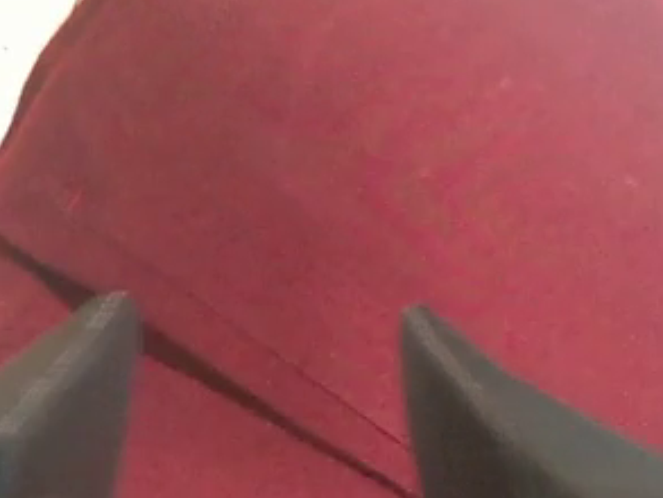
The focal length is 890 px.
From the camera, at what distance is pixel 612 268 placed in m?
0.199

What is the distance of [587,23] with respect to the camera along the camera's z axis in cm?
18.7

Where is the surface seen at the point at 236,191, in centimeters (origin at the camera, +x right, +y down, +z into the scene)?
(-2.0, -1.2, 18.8)

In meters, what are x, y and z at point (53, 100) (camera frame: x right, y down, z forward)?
(-0.058, -0.031, 0.181)

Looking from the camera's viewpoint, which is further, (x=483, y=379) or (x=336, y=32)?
(x=336, y=32)

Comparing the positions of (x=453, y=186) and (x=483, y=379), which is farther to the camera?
(x=453, y=186)

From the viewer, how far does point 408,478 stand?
20.5 cm

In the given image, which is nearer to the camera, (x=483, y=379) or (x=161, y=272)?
(x=483, y=379)

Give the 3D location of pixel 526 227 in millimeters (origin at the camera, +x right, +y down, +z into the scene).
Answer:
(42, -5, 195)

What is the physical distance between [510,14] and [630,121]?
0.113ft

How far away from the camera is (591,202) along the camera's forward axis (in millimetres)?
195

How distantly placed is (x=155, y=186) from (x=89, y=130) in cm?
1.8

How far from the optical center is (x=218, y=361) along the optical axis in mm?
196

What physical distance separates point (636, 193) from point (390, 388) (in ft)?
0.223

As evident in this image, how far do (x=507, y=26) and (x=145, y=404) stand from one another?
0.113 m

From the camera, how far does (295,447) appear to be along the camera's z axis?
200mm

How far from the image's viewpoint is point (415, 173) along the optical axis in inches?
7.49

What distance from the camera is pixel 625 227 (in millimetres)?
197

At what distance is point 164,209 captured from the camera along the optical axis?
188 millimetres

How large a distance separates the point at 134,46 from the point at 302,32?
35mm

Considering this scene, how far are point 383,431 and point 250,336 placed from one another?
3.7 centimetres
